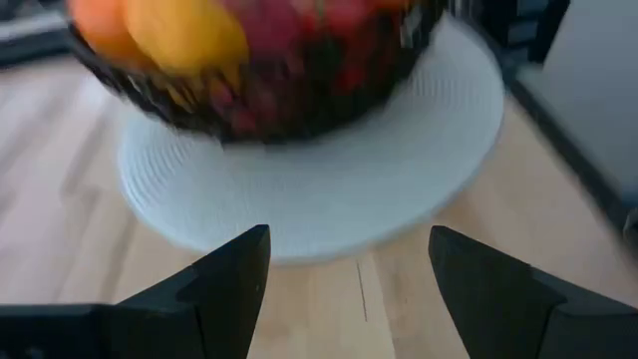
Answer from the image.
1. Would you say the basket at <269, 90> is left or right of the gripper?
Left
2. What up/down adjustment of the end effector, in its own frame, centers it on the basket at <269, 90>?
Up by 41 mm
